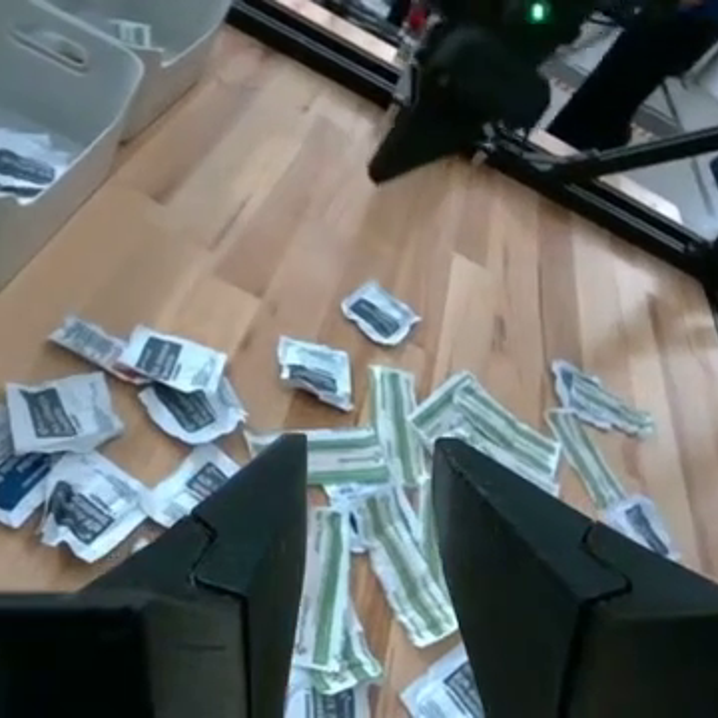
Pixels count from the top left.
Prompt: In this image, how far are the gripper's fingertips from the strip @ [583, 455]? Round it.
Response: Roughly 16 in.

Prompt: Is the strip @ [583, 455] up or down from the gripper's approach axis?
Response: Down.

